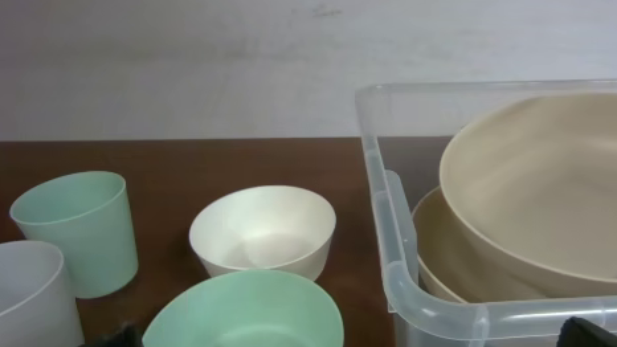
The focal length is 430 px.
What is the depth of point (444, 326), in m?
0.153
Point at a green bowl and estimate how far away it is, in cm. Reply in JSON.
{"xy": [244, 338], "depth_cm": 30.5}
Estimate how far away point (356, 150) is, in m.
0.589
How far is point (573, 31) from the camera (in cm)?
55.8
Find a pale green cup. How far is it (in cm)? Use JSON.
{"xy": [88, 232], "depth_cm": 31.1}
